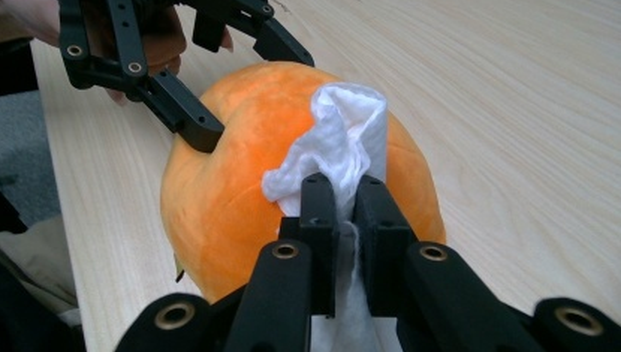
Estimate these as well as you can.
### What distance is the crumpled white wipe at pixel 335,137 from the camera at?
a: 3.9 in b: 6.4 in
a

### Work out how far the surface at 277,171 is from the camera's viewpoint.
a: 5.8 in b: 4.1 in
b

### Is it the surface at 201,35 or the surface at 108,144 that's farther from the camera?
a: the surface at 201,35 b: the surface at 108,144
b

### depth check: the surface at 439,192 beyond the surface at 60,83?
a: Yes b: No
b

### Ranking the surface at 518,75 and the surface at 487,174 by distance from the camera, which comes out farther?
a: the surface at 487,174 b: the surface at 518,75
b

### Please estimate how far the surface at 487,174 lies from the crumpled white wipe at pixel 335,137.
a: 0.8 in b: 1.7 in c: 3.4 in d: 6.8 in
d

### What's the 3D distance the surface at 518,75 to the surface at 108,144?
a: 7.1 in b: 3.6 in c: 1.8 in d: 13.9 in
d

